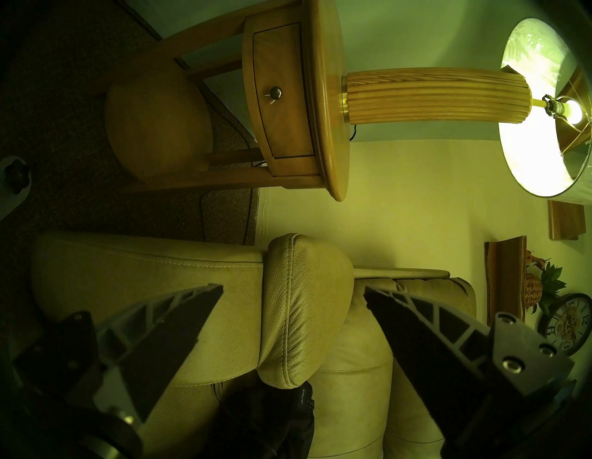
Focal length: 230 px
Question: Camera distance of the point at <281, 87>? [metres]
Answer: Approx. 0.32 metres

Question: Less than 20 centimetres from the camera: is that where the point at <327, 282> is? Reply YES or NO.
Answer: NO

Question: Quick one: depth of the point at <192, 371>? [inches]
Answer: Approx. 8 inches

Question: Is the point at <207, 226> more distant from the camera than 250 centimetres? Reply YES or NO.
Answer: NO

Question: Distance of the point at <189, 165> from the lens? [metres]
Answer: Approx. 0.72 metres

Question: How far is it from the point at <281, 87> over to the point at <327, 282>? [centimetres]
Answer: Approx. 29 centimetres

